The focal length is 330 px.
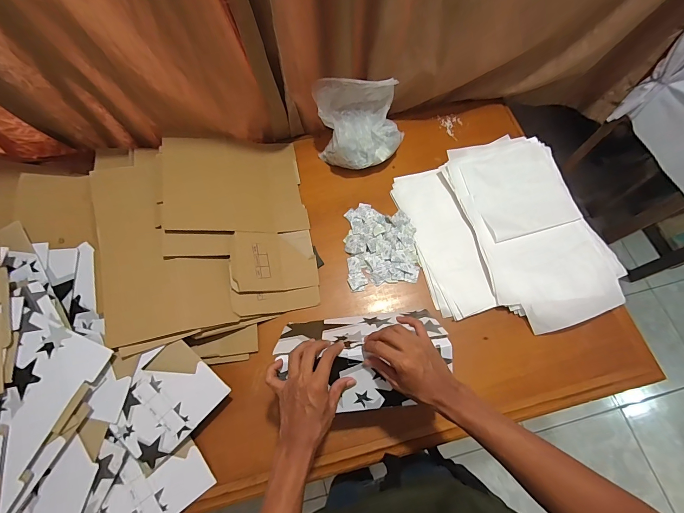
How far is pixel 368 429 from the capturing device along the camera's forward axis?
0.634 meters

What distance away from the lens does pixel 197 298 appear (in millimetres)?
650

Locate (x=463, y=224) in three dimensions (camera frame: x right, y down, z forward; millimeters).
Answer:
(286, -76, 768)

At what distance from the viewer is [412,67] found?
741mm

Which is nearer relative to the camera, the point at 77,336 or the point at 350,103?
the point at 77,336

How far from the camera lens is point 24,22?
478mm

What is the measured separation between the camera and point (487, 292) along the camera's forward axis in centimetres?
69.9

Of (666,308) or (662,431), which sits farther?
(666,308)

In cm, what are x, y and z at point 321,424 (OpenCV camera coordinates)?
(-2.8, 22.9, 44.4)

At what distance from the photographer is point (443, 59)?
721mm

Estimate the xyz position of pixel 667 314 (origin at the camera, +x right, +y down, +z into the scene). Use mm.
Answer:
(1431, 254, 1432)

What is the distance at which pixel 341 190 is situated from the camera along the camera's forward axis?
0.829 meters

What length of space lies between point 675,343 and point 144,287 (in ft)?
6.643

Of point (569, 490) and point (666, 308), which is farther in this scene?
point (666, 308)

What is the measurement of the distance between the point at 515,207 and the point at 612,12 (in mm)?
449

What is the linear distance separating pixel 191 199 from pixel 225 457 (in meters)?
0.527

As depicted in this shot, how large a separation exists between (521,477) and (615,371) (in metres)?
0.419

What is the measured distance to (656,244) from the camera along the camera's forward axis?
136.9 centimetres

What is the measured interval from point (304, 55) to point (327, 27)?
0.074 meters

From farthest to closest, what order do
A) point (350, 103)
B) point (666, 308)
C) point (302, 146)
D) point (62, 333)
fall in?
point (666, 308)
point (302, 146)
point (350, 103)
point (62, 333)

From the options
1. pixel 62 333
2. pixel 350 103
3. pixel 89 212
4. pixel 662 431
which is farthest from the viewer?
pixel 662 431

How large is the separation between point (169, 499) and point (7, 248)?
21.66 inches

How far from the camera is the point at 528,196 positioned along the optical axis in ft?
2.564
